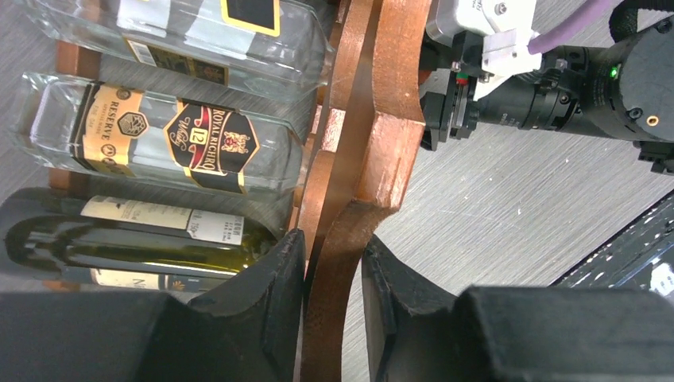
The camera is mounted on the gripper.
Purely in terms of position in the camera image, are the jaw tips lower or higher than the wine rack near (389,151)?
In the camera image, the jaw tips appear lower than the wine rack near (389,151).
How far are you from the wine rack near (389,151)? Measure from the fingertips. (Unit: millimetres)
Around 63 mm, I'd say.
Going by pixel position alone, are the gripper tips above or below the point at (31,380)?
The gripper tips appear above the point at (31,380) in the picture.
